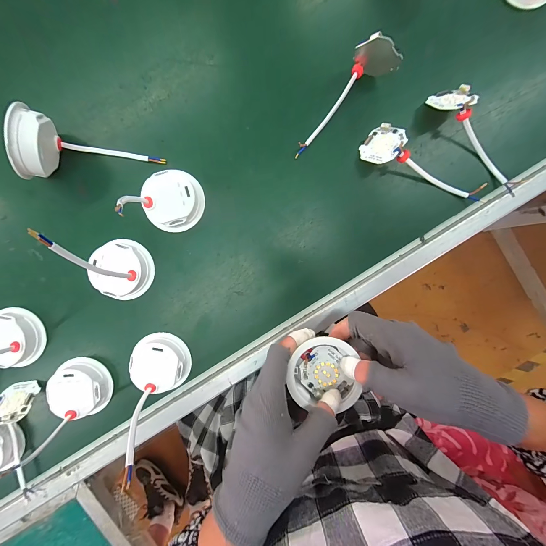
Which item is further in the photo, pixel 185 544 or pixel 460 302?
pixel 460 302

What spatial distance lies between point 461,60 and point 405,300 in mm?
967

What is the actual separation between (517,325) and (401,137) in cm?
131.9

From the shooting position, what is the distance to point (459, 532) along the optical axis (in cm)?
16.5

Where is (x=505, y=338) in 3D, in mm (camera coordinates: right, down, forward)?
(1050, 294, 1162)

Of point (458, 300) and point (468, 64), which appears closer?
point (468, 64)

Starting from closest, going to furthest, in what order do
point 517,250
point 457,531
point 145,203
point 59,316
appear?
point 457,531, point 145,203, point 59,316, point 517,250

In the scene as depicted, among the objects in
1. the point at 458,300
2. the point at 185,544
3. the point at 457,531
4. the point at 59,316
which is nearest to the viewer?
the point at 457,531

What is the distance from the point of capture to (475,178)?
32.1 centimetres

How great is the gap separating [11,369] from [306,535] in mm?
386

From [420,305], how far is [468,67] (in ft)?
3.250

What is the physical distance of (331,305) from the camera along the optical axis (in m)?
0.314

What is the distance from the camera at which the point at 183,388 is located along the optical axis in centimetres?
33.5

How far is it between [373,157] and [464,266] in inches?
40.51

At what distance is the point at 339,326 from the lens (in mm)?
256

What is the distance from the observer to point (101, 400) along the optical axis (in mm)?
316

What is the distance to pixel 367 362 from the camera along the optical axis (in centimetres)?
22.2

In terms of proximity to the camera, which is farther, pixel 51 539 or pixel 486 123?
pixel 51 539

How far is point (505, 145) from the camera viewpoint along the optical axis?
0.317 meters

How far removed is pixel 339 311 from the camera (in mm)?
313

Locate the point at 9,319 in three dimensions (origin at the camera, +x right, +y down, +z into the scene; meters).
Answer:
(-0.312, 0.055, 0.305)

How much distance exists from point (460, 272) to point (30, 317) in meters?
1.328

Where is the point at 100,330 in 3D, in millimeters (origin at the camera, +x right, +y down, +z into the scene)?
(-220, 74, 328)
